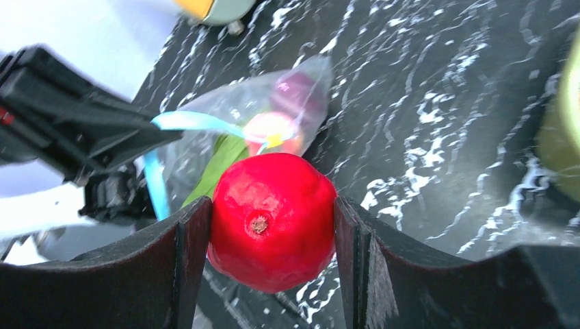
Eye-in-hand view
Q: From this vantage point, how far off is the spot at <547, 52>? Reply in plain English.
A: I'd say 13.0 inches.
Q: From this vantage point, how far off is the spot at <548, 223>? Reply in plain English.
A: I'd say 12.0 inches.
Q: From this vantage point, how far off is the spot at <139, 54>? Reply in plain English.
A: I'd say 26.8 inches.
